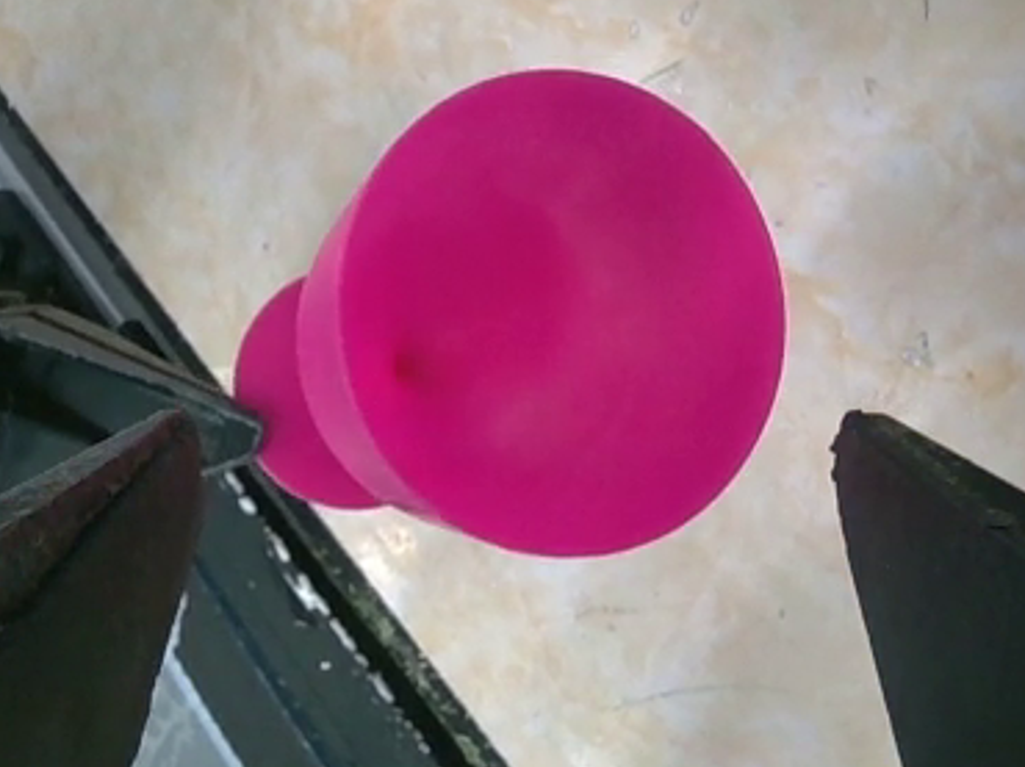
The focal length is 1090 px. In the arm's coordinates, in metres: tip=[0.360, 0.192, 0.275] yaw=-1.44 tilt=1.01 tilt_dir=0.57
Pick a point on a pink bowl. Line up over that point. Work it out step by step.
Pink bowl: at (541, 305)
Going straight down, the gripper lands at: (677, 404)
Offset right in the picture: about -0.021 m
Offset up in the picture: about 0.018 m
Picture right, in the arm's axes = (cos(yaw), sin(yaw)) = (cos(-1.44), sin(-1.44)) = (0.130, -0.991)
Picture up, in the arm's axes = (-sin(yaw), cos(yaw)) = (0.991, 0.130)
Move = offset right * picture right + offset up * picture up = -0.021 * (0.130, -0.991) + 0.018 * (0.991, 0.130) = (0.015, 0.023) m
Target = tip + move = (0.360, 0.192) + (0.015, 0.023) = (0.375, 0.215) m
Length of the move = sqrt(0.015^2 + 0.023^2) = 0.027 m
Lined up to begin with (within 0.02 m)? 0.027 >= 0.02, so no
